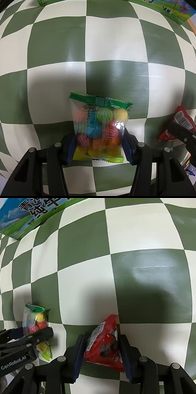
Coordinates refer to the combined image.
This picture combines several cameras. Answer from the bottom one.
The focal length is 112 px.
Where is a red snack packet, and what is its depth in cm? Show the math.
Location: (104, 345)
Edges: (86, 347), (118, 343)
Apparent size = √((118 − 86)² + (347 − 343)²) = 32 px
Physical size ≈ 2.8 cm
Depth = focal length × physical size / apparent size = 112 × 2.8 / 32 = 9.8 cm
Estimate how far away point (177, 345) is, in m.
0.09
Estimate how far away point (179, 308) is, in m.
0.09
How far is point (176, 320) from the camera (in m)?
0.09
